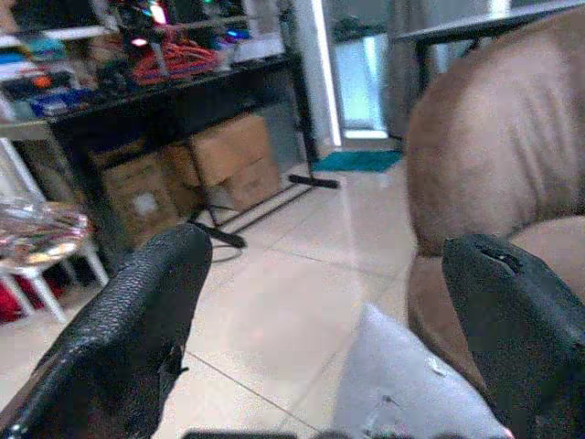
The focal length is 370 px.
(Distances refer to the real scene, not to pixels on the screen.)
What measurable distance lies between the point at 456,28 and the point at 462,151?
0.52 m

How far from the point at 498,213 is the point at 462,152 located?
13.6cm

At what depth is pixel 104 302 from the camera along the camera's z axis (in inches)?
2.52

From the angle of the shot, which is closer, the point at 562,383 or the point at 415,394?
the point at 562,383

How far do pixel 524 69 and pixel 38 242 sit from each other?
4.859ft

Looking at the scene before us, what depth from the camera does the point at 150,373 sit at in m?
0.07

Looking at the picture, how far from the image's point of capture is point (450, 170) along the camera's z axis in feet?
1.98

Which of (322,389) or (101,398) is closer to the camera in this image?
(101,398)

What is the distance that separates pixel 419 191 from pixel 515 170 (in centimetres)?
18.1

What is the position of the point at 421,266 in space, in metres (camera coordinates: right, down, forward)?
(0.224, 0.085, 0.676)

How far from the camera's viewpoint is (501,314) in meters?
0.08

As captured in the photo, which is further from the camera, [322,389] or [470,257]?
[322,389]

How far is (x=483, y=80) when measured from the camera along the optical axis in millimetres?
648

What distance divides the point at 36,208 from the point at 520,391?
4.943ft

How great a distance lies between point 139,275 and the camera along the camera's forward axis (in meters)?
0.07

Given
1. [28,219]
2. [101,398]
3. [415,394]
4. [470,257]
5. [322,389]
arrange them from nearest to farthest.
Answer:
[101,398] → [470,257] → [415,394] → [322,389] → [28,219]

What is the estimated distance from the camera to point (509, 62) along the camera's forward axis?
0.67 meters

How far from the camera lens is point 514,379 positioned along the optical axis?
74 mm

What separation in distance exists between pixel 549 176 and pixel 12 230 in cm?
154.0

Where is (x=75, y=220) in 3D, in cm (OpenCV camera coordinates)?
(-82.3, 0.4, 135.6)

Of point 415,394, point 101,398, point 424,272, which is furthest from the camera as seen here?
point 424,272

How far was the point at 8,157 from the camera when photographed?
1.46m

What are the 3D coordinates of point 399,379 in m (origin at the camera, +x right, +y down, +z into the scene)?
(0.134, 0.212, 0.493)
